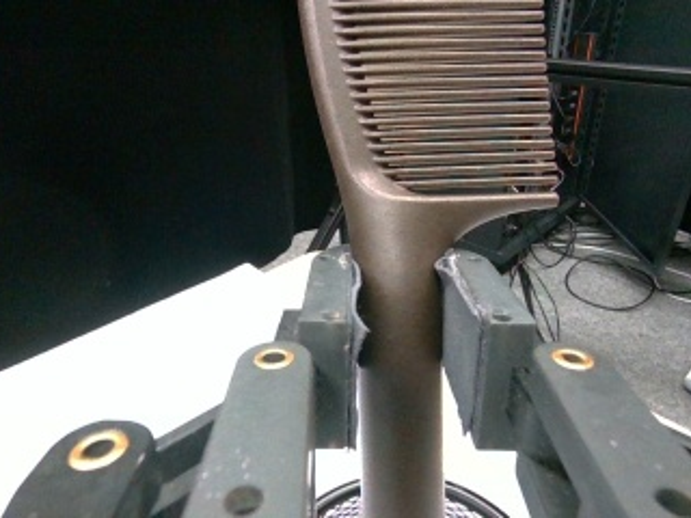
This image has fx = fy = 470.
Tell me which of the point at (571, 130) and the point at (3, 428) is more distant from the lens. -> the point at (571, 130)
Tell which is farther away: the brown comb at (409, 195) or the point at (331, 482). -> the point at (331, 482)
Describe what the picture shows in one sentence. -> A two-jawed gripper holds a brown comb upright by its handle above a white surface, with a dark backdrop on the left and cables on a grey floor on the right.
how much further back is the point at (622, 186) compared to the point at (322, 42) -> 143.7 centimeters
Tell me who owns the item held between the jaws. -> Can't tell from the photo.
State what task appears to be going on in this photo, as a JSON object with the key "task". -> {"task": "holding a comb by its handle with a gripper"}
